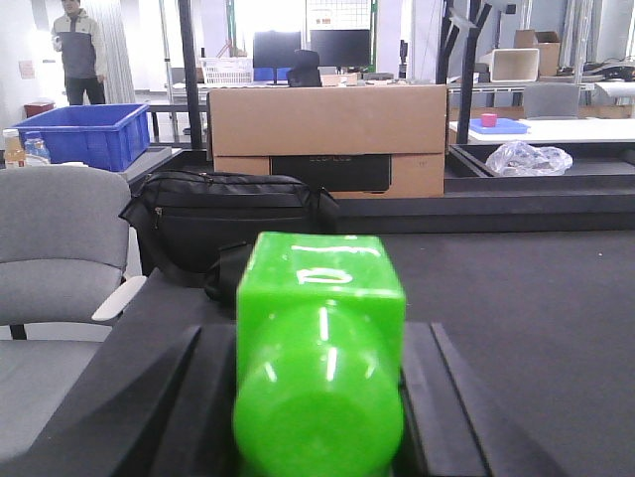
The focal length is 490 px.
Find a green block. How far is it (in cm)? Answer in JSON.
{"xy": [319, 407], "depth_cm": 7.5}
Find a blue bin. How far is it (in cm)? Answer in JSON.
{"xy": [84, 134], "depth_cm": 148.5}
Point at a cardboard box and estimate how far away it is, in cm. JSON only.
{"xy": [327, 123], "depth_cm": 92.6}
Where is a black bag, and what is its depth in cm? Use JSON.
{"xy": [223, 224], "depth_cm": 80.7}
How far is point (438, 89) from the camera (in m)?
0.922
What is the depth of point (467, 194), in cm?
117.1
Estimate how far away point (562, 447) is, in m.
0.458
